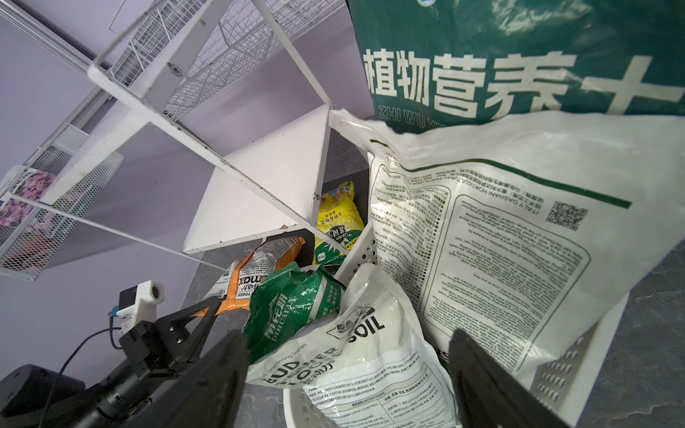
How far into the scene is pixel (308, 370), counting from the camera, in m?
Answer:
0.22
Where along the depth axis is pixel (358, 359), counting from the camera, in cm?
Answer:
22
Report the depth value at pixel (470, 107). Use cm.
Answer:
14
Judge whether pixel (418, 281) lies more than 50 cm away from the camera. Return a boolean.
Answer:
False
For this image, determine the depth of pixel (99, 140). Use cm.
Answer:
20
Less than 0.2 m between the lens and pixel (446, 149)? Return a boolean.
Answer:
True
